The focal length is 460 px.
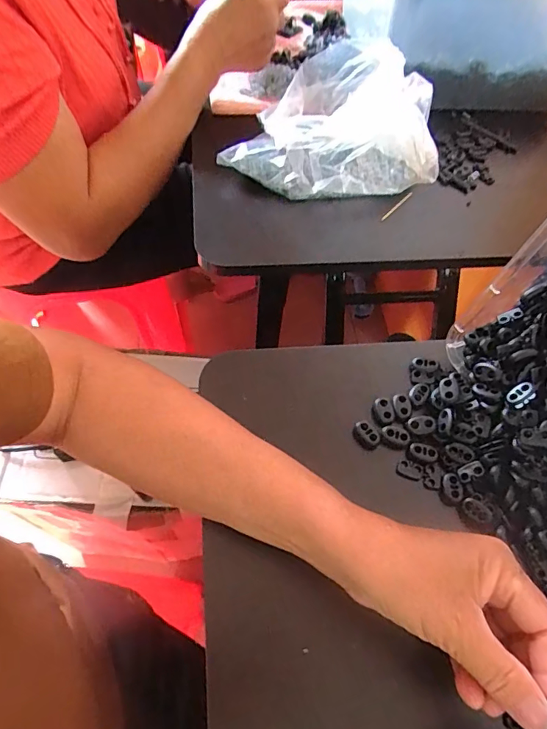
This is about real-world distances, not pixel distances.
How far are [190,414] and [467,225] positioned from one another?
364 millimetres

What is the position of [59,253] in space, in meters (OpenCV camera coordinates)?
(-0.246, -0.128, 0.533)

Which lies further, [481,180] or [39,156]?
[481,180]

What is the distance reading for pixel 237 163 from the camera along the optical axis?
0.47 metres

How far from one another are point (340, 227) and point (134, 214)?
0.25 metres

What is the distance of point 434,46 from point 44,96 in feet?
1.36

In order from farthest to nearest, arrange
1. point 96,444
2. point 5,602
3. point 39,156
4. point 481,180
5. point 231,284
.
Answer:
point 231,284 → point 481,180 → point 39,156 → point 96,444 → point 5,602

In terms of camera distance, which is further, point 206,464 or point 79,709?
point 79,709

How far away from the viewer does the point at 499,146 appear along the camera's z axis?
0.56 m

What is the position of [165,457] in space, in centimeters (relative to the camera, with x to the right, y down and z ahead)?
(-6.6, 5.7, 28.5)

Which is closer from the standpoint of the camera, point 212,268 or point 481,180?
point 212,268

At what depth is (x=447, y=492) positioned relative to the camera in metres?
0.33

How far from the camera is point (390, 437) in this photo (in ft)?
1.15

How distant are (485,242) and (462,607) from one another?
14.43 inches

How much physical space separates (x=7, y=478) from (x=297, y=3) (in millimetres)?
805

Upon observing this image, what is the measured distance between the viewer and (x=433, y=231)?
0.47m

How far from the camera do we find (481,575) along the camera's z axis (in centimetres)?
24.0

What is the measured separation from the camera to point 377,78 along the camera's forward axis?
463 mm

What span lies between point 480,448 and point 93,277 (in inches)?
23.35

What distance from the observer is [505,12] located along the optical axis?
0.48 m

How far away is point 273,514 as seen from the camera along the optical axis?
267 mm

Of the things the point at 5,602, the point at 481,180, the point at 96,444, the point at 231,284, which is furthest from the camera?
the point at 231,284

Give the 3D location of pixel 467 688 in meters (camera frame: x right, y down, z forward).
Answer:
(0.099, 0.167, 0.238)
